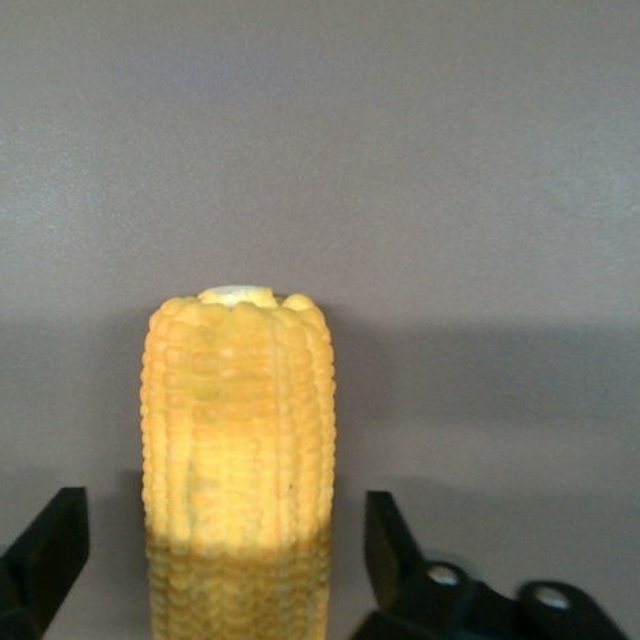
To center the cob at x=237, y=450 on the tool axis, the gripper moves 0 centimeters right and 3 centimeters up.
